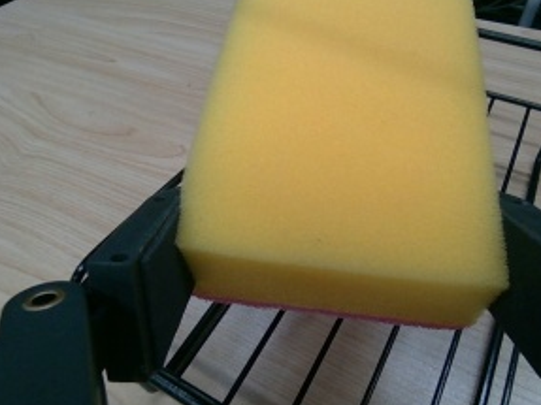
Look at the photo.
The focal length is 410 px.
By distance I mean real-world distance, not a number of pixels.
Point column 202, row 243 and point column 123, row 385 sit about 11 centimetres from each other.
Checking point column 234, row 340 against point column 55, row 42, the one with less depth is point column 234, row 340.
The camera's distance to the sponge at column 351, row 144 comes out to 8 centimetres.
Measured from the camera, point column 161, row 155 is 25 centimetres away.
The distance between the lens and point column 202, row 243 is 8 centimetres.
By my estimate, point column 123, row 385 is 16 centimetres from the camera.
